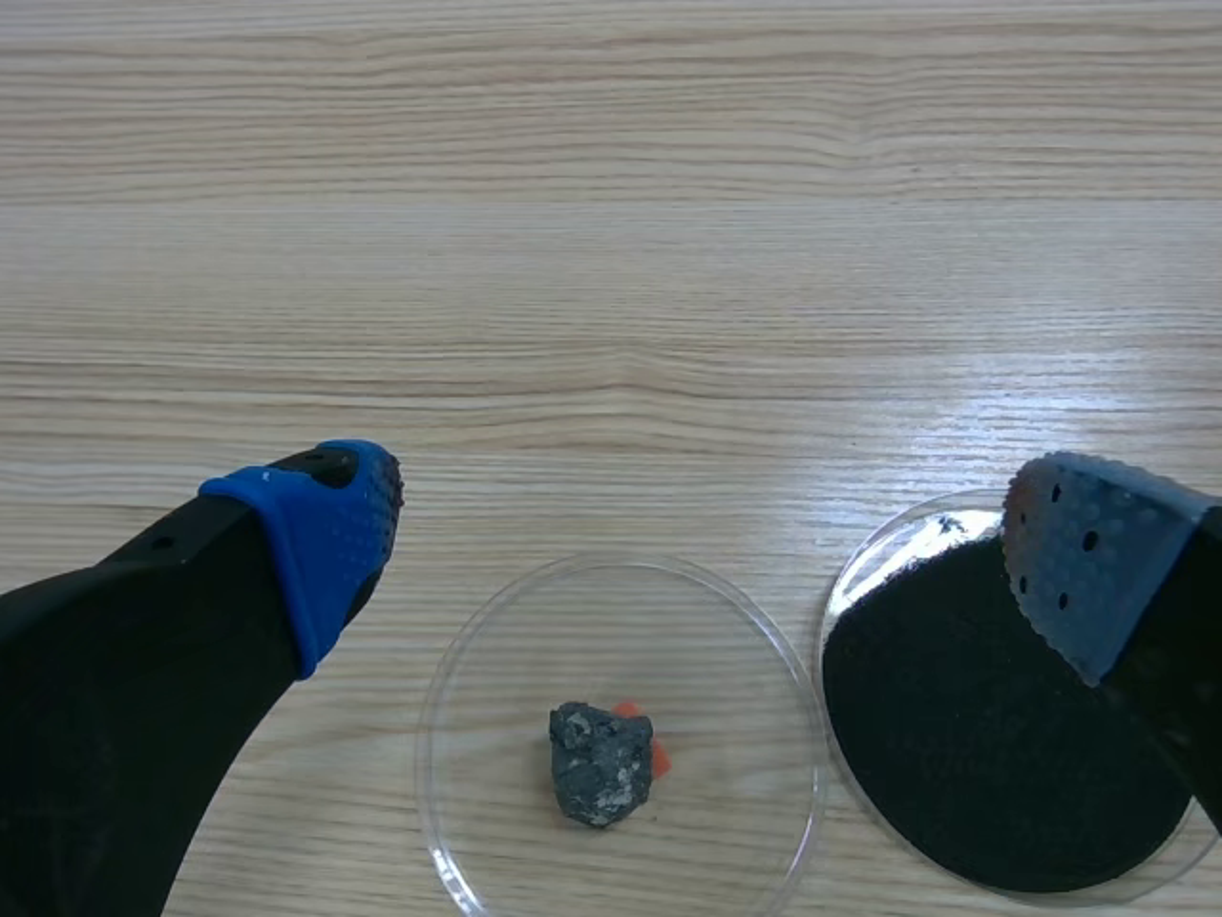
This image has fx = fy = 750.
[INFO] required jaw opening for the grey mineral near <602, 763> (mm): 22
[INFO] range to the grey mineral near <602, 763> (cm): 15.8
